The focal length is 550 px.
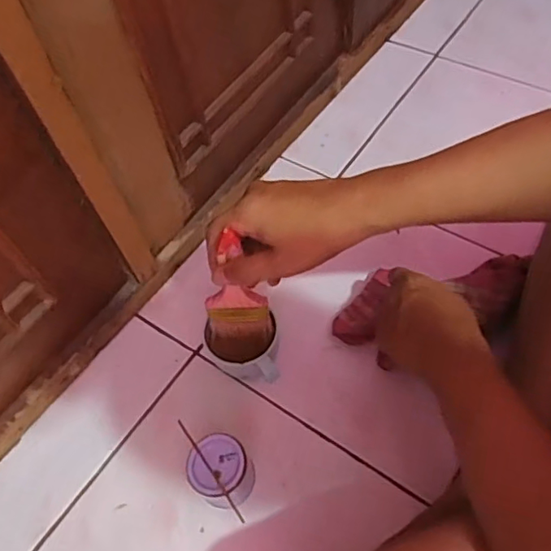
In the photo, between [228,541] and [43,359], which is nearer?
[228,541]

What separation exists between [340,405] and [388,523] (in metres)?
0.120

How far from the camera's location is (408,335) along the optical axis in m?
0.473

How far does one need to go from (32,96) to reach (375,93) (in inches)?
20.71

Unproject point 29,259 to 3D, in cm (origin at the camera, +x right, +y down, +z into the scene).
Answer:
(-22.6, -1.5, 50.2)

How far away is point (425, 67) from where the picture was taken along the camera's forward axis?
84.5 cm

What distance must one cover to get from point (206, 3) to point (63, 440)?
473 millimetres

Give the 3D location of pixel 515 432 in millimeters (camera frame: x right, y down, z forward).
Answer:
(170, 111, 387)

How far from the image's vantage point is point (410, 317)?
18.96 inches

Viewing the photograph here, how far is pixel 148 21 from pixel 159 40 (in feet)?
0.072

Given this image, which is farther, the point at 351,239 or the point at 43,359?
the point at 43,359

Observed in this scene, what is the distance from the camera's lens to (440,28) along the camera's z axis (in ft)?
2.866

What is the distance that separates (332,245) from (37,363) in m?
0.353

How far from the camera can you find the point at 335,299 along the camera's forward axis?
639 millimetres

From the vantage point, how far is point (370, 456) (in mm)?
545

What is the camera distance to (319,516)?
1.711 feet

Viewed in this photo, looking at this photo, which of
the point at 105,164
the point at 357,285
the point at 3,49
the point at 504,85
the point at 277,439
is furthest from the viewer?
the point at 504,85

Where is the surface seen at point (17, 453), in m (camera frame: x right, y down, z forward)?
(-0.270, 0.187, 0.572)

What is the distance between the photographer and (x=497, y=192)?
376mm

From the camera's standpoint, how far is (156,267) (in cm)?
63.9

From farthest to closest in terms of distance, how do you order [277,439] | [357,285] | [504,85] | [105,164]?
[504,85], [357,285], [277,439], [105,164]

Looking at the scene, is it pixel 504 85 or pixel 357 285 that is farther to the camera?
pixel 504 85

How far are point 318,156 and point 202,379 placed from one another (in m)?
0.356
